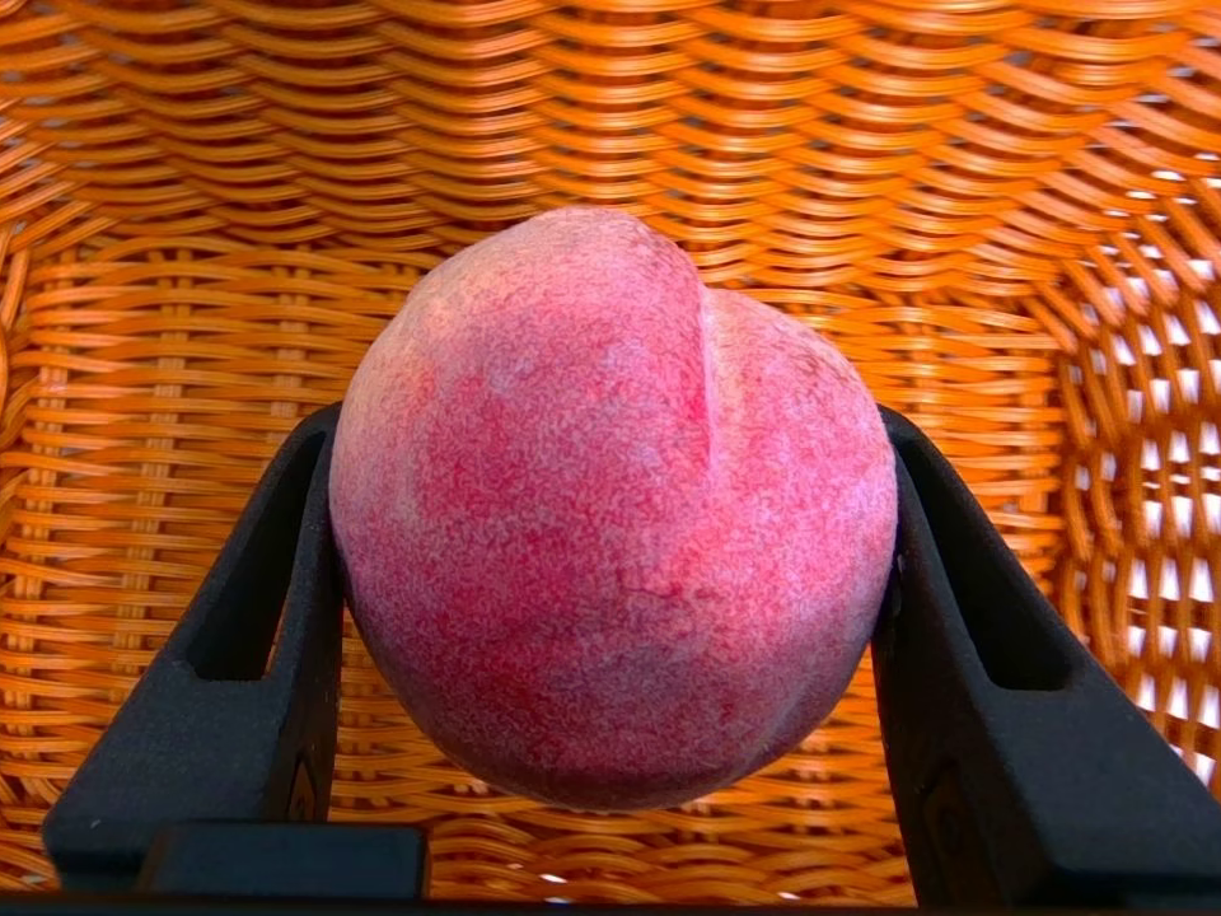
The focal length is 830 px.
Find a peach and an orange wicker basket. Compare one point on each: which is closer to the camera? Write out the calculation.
Peach: at (613, 466), depth ≈ 7.8 cm
Orange wicker basket: at (83, 214), depth ≈ 17.2 cm
Depths: 7.8 < 17.2
Answer: peach
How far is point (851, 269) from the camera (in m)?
0.173
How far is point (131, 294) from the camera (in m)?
0.177
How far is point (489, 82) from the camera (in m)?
0.129
